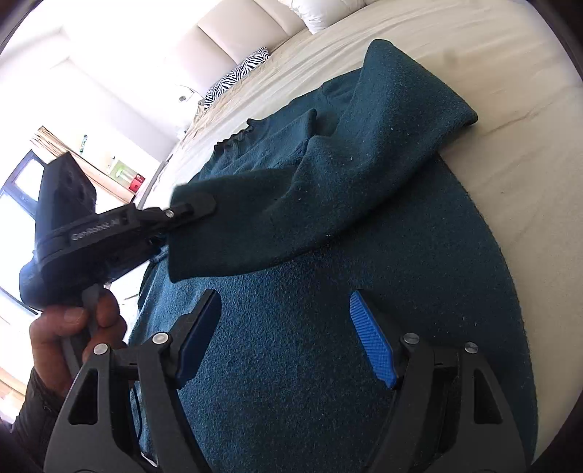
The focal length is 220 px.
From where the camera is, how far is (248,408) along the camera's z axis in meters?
0.113

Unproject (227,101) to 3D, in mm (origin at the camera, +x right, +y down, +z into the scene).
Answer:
(-296, -664, 952)

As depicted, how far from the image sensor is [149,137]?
1936 mm

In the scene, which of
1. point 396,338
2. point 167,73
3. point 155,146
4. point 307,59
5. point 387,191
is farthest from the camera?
point 155,146

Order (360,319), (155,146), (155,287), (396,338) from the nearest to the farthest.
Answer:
(396,338) → (360,319) → (155,287) → (155,146)

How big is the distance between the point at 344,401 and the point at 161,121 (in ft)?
8.912

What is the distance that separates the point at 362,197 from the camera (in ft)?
0.441

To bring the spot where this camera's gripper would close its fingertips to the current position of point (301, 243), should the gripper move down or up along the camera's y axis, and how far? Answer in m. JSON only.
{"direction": "up", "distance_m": 0.031}

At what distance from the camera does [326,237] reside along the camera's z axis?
0.465ft

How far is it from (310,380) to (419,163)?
0.478ft

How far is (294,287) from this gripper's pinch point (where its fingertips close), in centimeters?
1.6

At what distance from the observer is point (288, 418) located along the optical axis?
3.79 inches

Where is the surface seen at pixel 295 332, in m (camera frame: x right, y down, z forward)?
(0.005, 0.058, 0.126)

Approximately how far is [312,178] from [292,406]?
0.146 m

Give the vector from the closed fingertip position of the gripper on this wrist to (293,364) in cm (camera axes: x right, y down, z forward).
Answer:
(0.2, 3.8, -1.4)

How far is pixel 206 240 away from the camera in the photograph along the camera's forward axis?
14.2 centimetres

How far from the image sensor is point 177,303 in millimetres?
231

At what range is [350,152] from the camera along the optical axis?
0.155m

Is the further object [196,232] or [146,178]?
[146,178]

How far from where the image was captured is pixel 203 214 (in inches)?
5.66

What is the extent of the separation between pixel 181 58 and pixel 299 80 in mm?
1809

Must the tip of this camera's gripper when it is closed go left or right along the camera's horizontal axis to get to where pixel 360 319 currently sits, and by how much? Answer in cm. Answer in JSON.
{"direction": "right", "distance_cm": 3.3}

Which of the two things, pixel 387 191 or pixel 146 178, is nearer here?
pixel 387 191

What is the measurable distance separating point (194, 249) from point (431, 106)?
19.3 centimetres

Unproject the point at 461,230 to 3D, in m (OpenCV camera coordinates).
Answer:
(0.092, -0.003, 0.092)

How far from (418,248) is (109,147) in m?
2.728
